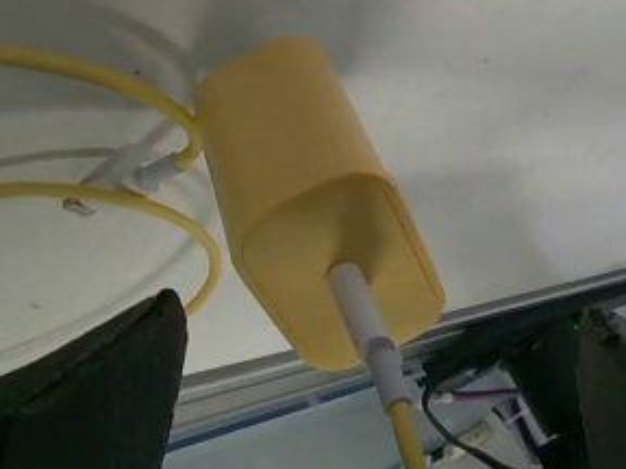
Measured from the camera, point [335, 44] sits behind point [327, 250] by 48mm.
